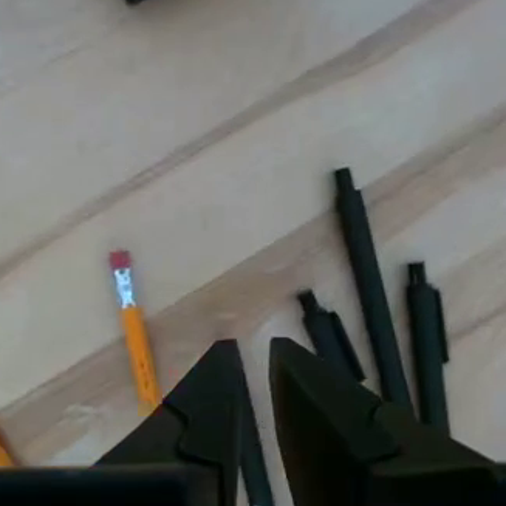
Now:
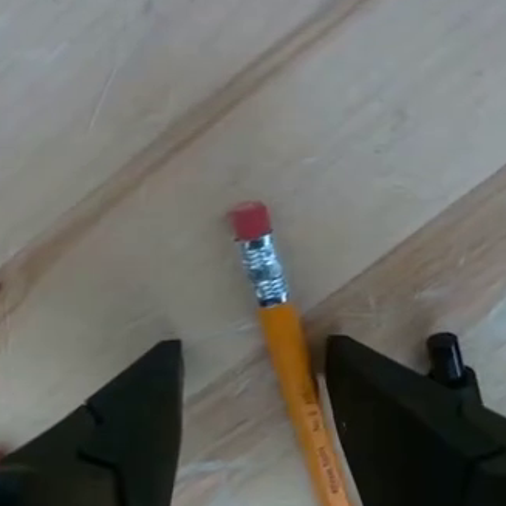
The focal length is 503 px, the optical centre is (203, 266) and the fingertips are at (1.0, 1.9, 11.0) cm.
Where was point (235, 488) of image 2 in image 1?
[100, 426]
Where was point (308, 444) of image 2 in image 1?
[141, 397]
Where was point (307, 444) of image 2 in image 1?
[140, 397]
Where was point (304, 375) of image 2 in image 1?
[142, 353]
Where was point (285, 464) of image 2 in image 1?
[129, 411]
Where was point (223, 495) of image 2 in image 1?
[92, 430]
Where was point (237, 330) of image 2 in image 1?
[109, 324]
